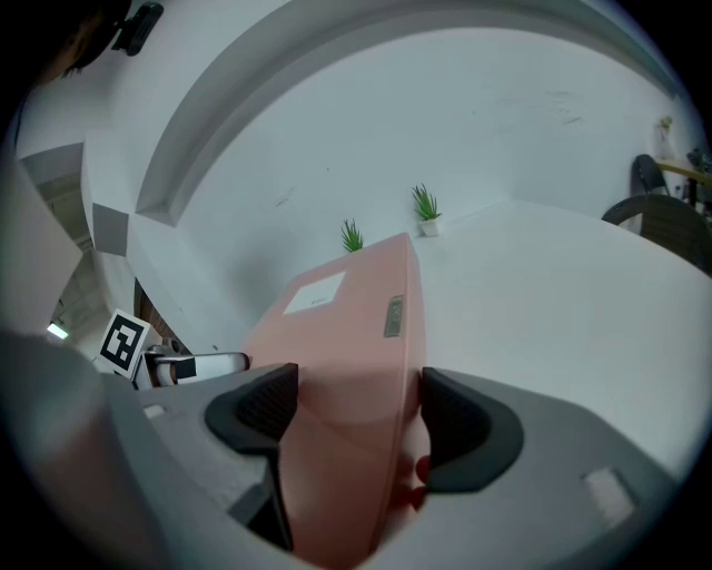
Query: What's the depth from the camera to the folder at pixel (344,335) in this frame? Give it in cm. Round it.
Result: 10 centimetres.
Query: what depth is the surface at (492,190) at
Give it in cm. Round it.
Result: 36 centimetres.
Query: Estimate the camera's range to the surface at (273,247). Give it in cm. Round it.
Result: 54 centimetres.
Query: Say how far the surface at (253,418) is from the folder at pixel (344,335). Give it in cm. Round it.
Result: 7 centimetres.
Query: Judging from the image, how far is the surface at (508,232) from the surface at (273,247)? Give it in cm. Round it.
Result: 66 centimetres.
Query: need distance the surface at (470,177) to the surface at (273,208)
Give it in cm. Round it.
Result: 59 centimetres.
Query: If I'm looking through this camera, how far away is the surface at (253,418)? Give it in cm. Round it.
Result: 5 centimetres.
